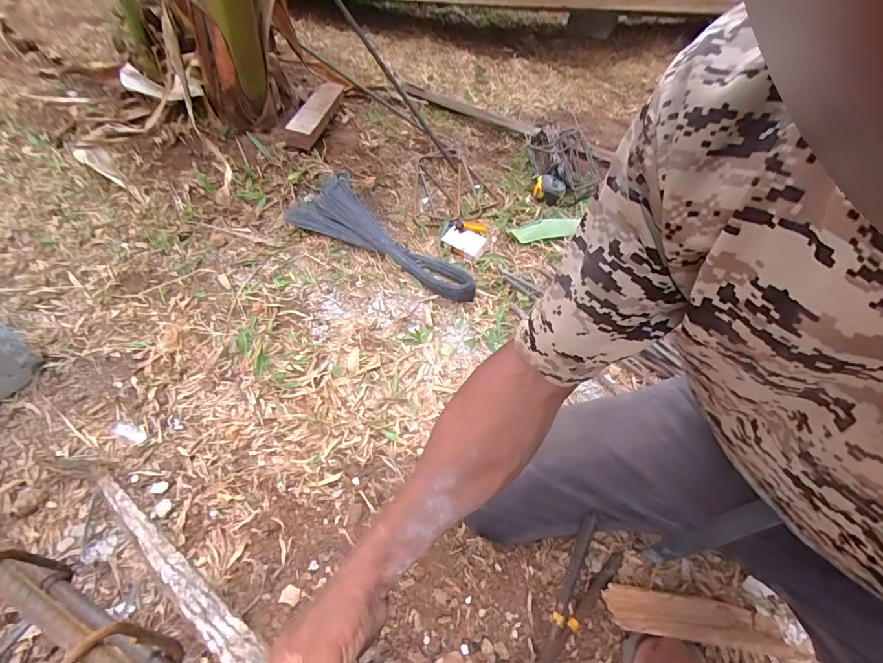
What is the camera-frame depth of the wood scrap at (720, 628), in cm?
56.2
